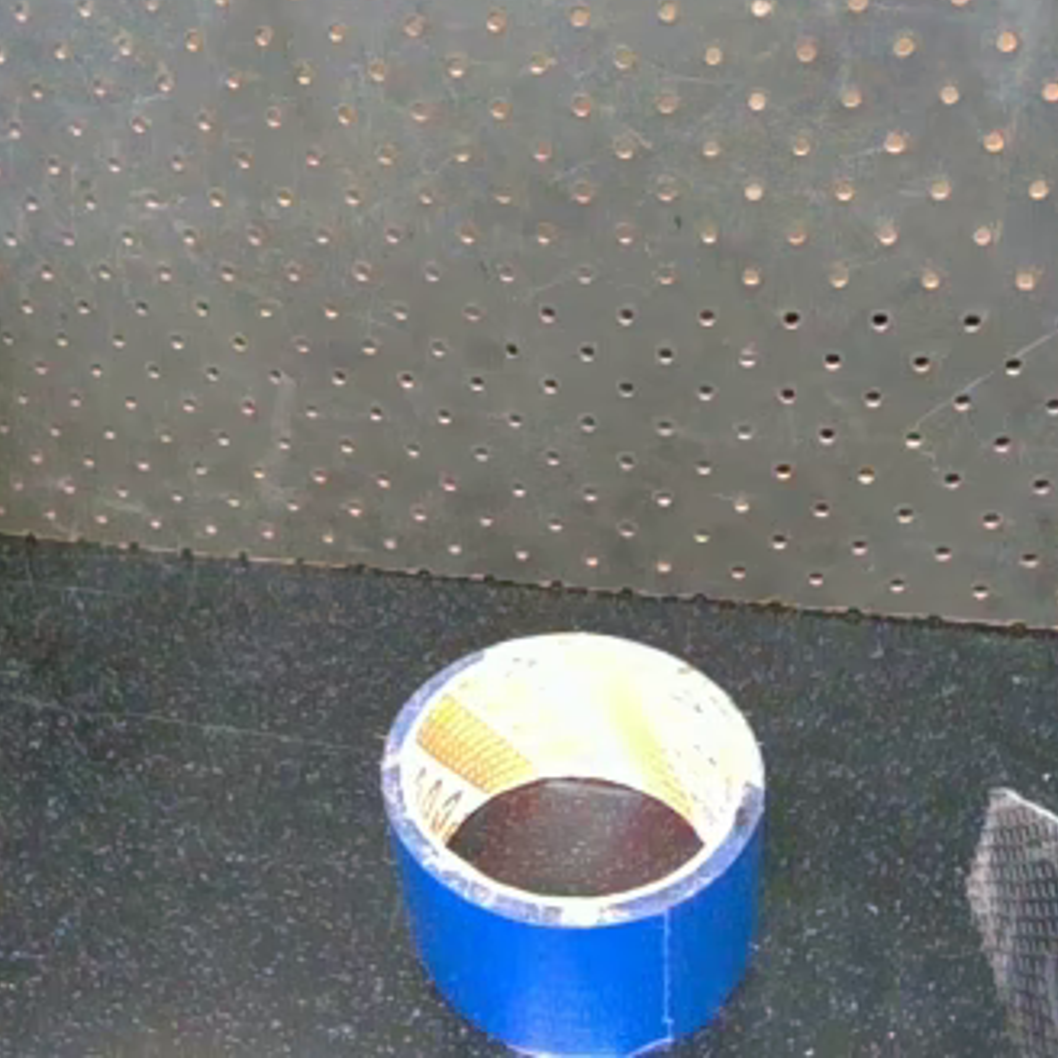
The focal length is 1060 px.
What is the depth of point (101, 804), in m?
0.320
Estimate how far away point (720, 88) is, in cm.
31.3
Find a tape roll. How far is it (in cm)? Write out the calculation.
Location: (585, 975)
Edges: (395, 845), (759, 845)
Apparent span = 759 - 395 = 364 px
True span ≈ 8.1 cm
Depth = focal length · true span / apparent span = 1060 · 8.1 / 364 = 23.6 cm
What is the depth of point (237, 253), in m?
0.376
